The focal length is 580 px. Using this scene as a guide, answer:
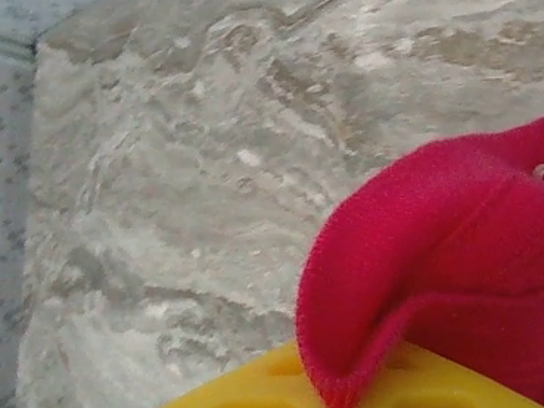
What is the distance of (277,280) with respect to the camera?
0.514 meters

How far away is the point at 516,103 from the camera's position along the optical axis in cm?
37.6

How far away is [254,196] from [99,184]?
0.265m

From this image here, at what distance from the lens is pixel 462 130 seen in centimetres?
40.3

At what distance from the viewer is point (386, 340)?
0.256 feet

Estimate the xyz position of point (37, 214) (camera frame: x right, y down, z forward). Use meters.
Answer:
(-0.315, 0.012, 0.823)

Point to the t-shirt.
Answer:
[512,267]

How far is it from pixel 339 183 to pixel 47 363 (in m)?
0.486

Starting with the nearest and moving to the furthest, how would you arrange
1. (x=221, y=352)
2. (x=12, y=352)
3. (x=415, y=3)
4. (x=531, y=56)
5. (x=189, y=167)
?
(x=531, y=56)
(x=415, y=3)
(x=221, y=352)
(x=189, y=167)
(x=12, y=352)

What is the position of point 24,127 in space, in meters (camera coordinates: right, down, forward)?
(-0.385, -0.122, 0.938)

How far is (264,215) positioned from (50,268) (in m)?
0.379

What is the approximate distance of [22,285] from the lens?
2.732 feet

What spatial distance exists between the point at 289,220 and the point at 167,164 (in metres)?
0.189

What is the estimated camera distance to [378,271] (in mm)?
79

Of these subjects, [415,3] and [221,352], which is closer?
[415,3]

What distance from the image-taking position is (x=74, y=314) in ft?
2.405

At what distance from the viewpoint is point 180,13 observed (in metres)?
0.647

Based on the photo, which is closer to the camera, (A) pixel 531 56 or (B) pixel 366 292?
(B) pixel 366 292
